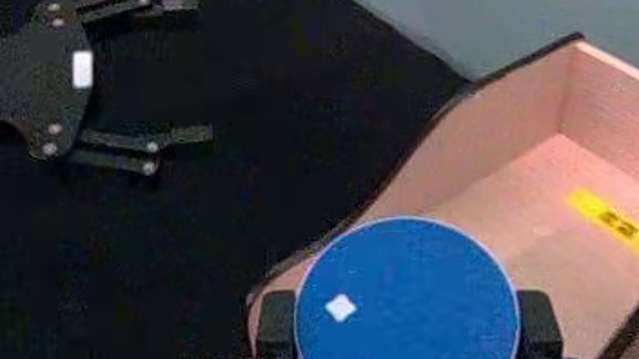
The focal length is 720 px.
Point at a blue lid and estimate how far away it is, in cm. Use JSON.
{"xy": [443, 321], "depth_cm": 14.8}
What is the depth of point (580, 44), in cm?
33.5
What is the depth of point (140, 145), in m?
0.311
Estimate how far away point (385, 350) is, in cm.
14.6
